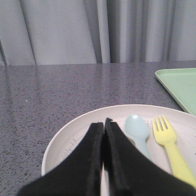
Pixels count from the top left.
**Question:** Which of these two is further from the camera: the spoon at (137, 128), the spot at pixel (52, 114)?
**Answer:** The more distant is the spot at pixel (52, 114).

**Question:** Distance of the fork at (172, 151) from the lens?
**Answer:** Roughly 22.3 cm.

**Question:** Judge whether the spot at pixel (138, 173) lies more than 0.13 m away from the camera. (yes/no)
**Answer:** No

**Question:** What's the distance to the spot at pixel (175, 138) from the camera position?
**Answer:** Roughly 24.5 cm.

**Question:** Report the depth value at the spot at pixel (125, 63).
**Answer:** 61.7 cm or so.

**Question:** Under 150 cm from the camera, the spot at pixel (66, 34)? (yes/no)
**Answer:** Yes

